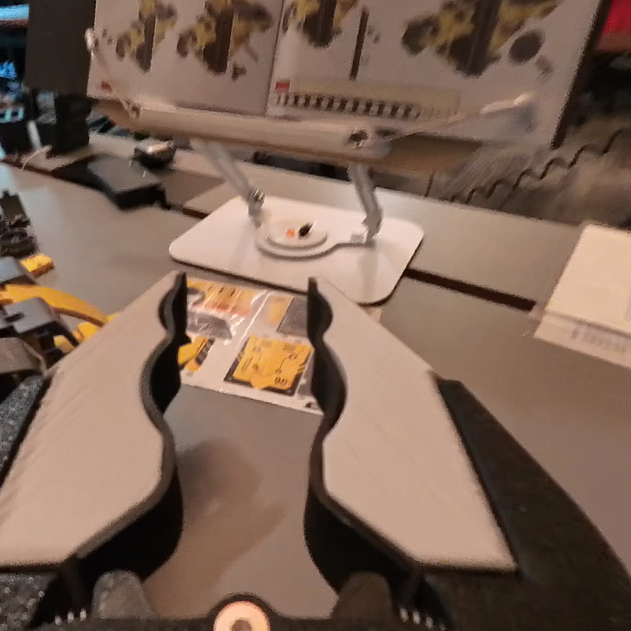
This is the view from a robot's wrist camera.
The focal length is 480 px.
Need depth of the point at (98,170) from the camera.
599 millimetres
From this vantage point, how far off is the point at (210,373)?
335 millimetres
How long would a straight line from the point at (98,170) to the point at (428,599) be?
652 millimetres
Guess how far the point at (425,153) is from the lens.
314 millimetres
